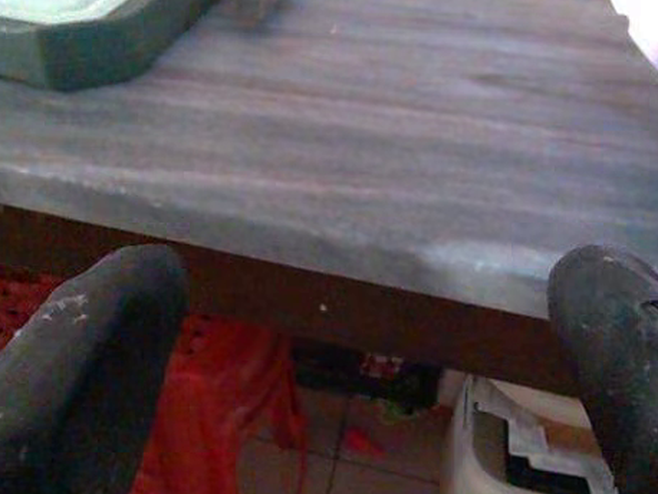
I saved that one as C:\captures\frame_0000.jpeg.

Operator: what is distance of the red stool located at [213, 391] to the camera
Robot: Its depth is about 16.3 inches.
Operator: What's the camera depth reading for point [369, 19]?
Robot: It's roughly 10.9 inches from the lens.
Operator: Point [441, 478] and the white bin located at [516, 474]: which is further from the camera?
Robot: Point [441, 478], it's more distant.
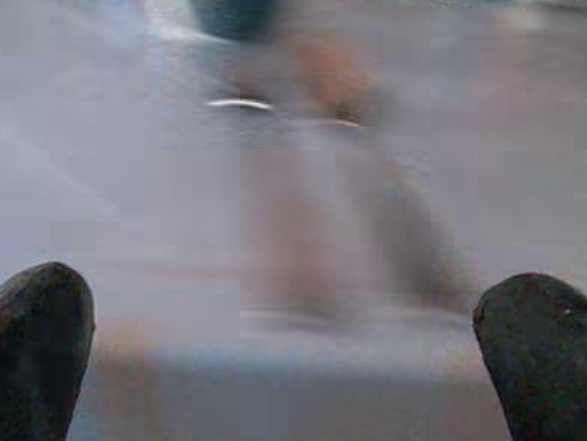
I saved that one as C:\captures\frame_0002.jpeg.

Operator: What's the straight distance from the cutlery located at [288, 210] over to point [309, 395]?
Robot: 2.7 inches or so.
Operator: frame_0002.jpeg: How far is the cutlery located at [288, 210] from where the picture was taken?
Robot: It's about 7.6 inches away.
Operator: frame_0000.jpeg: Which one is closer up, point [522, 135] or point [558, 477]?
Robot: Point [522, 135] is nearer.
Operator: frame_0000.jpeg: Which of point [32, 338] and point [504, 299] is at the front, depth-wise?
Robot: Point [32, 338] sits closer.
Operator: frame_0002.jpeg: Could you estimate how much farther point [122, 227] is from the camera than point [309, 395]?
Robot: About 1.3 inches.
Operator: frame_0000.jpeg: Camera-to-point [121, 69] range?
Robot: Maybe 8.0 inches.
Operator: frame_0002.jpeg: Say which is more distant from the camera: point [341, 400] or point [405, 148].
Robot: Point [405, 148] is farther.
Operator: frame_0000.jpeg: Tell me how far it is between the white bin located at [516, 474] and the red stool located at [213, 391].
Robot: They're about 16.0 inches apart.
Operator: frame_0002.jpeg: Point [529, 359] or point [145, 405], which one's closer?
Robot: It's point [529, 359].
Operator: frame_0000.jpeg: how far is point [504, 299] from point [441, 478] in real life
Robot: Close to 29.4 inches.
